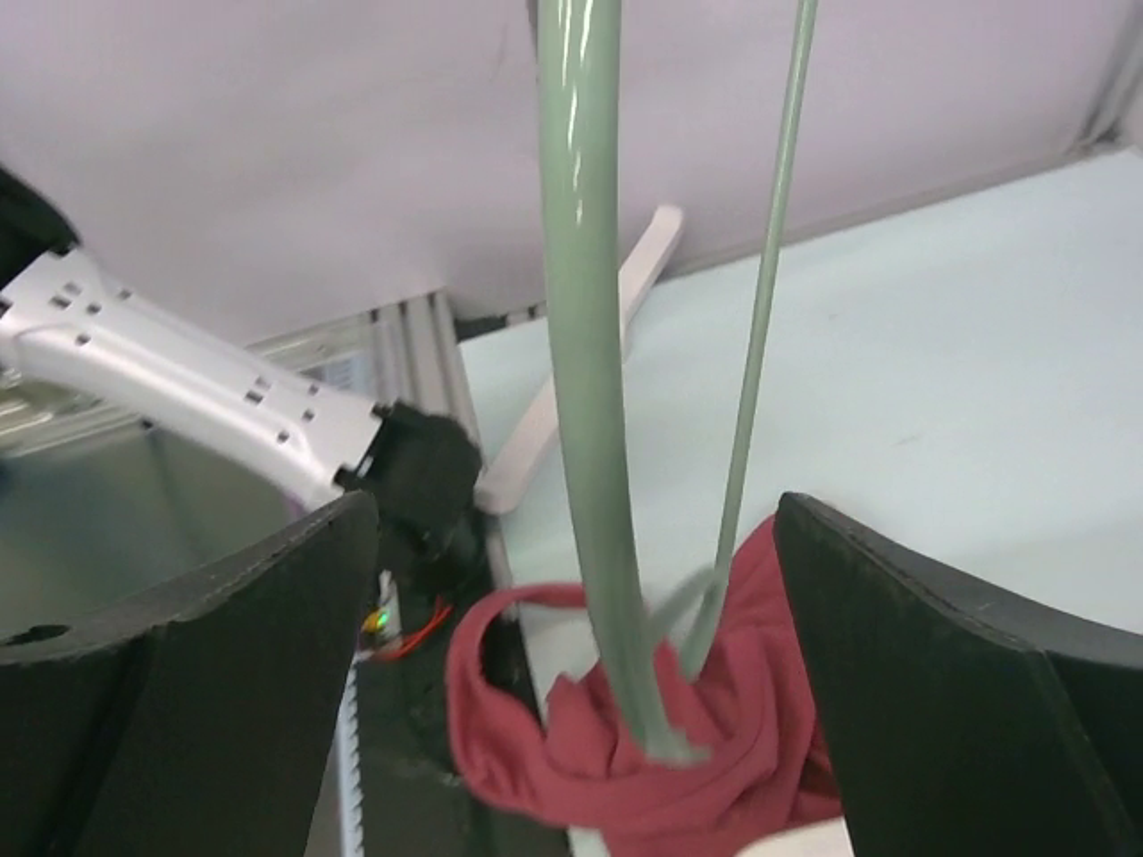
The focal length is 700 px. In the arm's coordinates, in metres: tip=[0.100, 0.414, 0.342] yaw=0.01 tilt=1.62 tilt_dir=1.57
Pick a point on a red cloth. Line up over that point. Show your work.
Red cloth: at (581, 775)
Going straight down, the gripper lands at: (656, 812)
Offset right in the picture ≈ -0.039 m
Offset up in the picture ≈ 0.022 m
Picture right, in the arm's axes = (cos(yaw), sin(yaw)) = (cos(0.01), sin(0.01)) = (1.000, 0.010)
Picture up, in the arm's axes = (-sin(yaw), cos(yaw)) = (-0.010, 1.000)
Move = offset right · picture right + offset up · picture up = -0.039 · (1.000, 0.010) + 0.022 · (-0.010, 1.000) = (-0.039, 0.022) m
Target = tip + move = (0.100, 0.414) + (-0.039, 0.022) = (0.061, 0.436) m
Distance to move = √((-0.039)² + 0.022²) = 0.045 m
Lined up already (within 0.02 m)? 0.045 ≥ 0.02, so no
